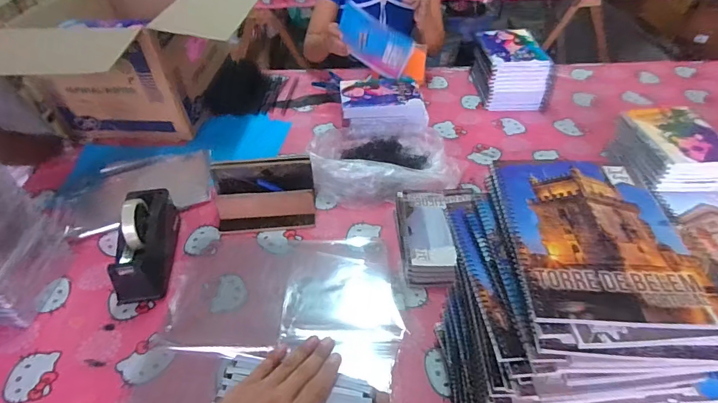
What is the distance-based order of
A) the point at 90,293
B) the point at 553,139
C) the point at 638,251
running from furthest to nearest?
the point at 553,139, the point at 90,293, the point at 638,251

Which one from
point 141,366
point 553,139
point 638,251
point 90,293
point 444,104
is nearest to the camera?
point 638,251

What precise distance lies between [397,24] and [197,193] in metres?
0.86

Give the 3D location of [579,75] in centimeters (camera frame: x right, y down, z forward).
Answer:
(68.2, -39.1, 130.3)

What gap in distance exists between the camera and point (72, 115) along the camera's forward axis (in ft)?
3.41

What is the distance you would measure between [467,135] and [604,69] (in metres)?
0.58

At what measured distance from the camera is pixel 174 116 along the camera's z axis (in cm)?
107.4

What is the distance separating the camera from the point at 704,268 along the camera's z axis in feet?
1.17

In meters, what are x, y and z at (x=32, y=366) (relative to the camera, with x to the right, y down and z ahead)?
(-0.511, 0.258, 0.660)

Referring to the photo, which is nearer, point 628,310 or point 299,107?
point 628,310

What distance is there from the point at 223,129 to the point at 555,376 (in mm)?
1033

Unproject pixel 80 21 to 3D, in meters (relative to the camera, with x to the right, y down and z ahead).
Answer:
(-0.748, -0.484, 1.132)

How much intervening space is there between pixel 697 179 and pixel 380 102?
696mm

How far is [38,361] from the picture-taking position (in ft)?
2.19

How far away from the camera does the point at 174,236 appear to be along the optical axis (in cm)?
84.4

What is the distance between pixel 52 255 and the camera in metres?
0.76

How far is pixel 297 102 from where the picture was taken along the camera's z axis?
124.6 cm

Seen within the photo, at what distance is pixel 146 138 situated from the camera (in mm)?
1146

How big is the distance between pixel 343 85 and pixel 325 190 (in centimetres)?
37.4

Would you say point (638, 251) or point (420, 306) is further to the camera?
point (420, 306)

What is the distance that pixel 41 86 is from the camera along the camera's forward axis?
0.97m

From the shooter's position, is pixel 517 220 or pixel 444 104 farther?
pixel 444 104

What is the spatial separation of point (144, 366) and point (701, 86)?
1549mm
